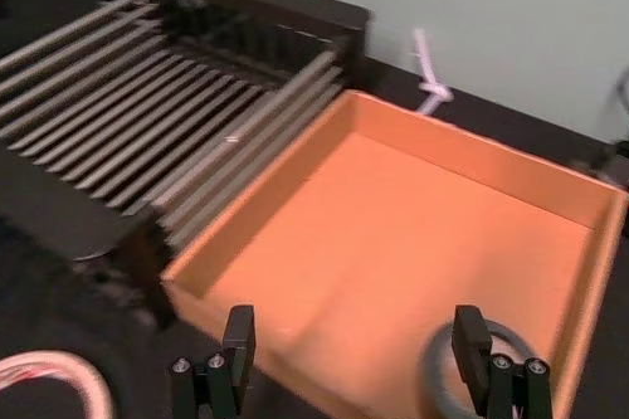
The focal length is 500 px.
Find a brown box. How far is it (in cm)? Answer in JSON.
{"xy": [391, 218], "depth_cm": 34.1}
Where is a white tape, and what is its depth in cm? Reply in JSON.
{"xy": [55, 365], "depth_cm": 26.2}
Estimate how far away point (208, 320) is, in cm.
27.0
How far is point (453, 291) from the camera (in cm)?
30.0
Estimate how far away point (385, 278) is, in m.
0.31
